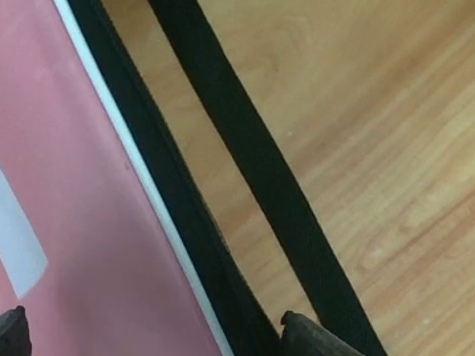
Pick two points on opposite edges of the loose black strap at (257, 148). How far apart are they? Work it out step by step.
Real size ≈ 1.9 cm
Endpoints: (234, 161), (274, 140)
Apparent size = √((274 - 234)² + (161 - 140)²) = 45 px
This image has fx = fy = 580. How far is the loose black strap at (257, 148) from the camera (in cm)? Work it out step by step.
Depth = focal length × real size / apparent size = 580 × 1.9 / 45 = 24.5 cm
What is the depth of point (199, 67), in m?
0.250
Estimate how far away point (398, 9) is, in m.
0.242
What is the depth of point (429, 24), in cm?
24.1
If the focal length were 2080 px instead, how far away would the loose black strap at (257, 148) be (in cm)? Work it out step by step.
Depth = focal length × real size / apparent size = 2080 × 1.9 / 45 = 87.8 cm
